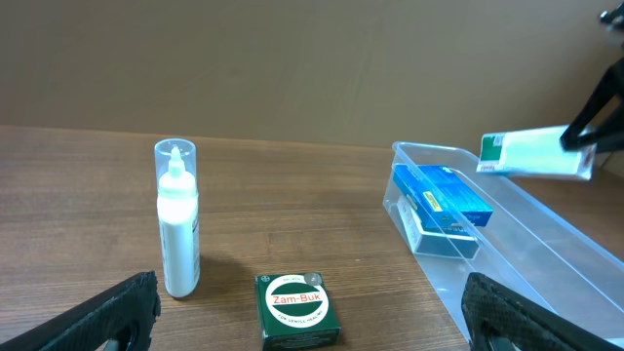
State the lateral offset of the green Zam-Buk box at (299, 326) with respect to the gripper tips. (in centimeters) It comes to 1.0 centimeters to the left.
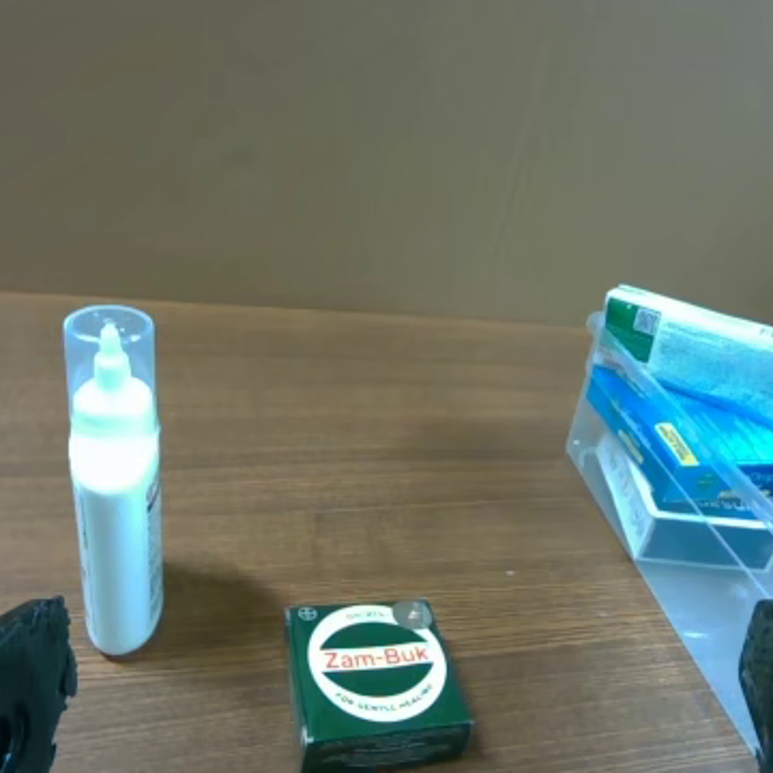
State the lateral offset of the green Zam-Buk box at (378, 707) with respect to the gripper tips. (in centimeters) It comes to 1.2 centimeters to the left.
